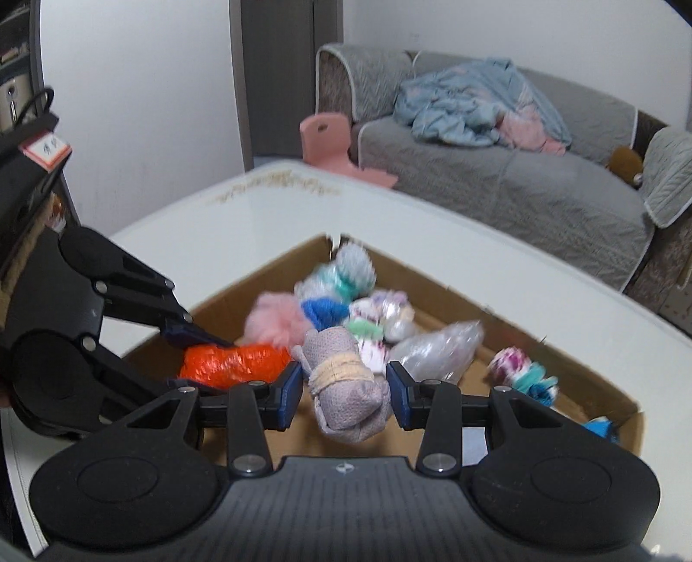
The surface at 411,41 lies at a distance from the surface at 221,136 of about 1171 millimeters.
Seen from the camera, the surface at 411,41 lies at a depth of 1356 millimeters.
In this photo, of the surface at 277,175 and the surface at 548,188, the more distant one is the surface at 548,188.
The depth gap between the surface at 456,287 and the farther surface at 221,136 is 965 millimeters.
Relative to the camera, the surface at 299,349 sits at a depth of 151 millimeters.
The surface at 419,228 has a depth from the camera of 416 millimeters.
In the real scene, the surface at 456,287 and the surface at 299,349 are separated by 226 millimeters, point to point.
